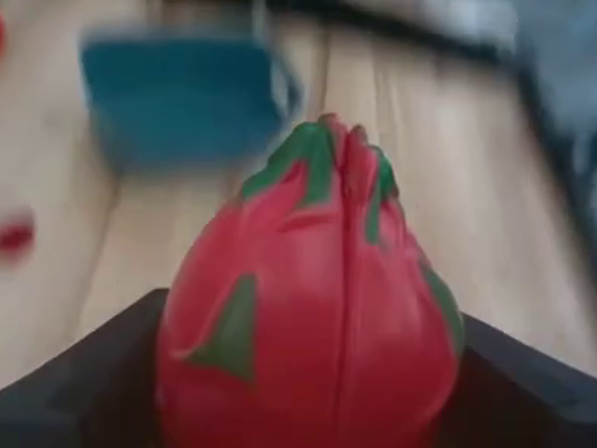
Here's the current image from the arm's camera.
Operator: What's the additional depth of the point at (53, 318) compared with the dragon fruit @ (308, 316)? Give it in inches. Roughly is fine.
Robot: That's about 8 inches.
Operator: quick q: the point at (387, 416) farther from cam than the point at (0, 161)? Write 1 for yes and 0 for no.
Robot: 0
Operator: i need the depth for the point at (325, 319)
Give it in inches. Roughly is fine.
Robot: Estimated at 3 inches.
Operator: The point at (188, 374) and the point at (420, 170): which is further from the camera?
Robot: The point at (420, 170) is the farther one.
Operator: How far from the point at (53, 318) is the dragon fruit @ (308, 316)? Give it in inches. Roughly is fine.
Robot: Close to 10 inches.
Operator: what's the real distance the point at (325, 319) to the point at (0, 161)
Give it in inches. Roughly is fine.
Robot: approx 13 inches
